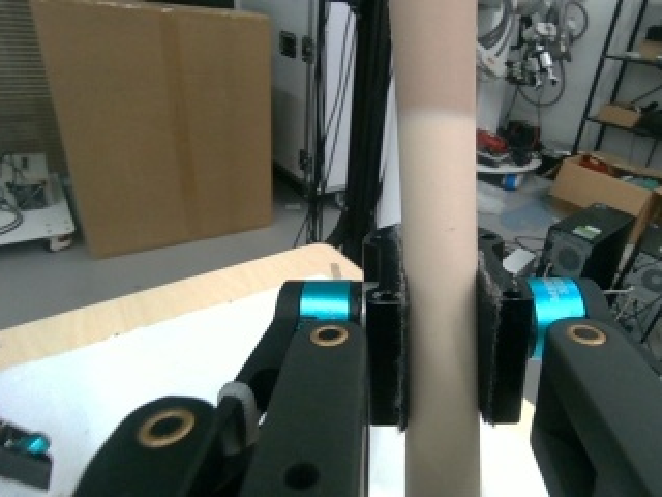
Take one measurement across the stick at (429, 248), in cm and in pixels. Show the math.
Physical span ≈ 1.4 cm
Endpoints: (401, 248), (475, 248)
Span in the image = 475 - 401 = 74 px
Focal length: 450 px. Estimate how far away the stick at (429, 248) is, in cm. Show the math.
Distance from the camera = focal length · physical span / span in the image = 450 · 1.4 / 74 = 8.5 cm
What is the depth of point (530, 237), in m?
2.380
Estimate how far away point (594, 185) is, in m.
2.434
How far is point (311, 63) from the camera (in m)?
2.060
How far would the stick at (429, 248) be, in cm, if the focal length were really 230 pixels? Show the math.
Distance from the camera = focal length · physical span / span in the image = 230 · 1.4 / 74 = 4.4 cm
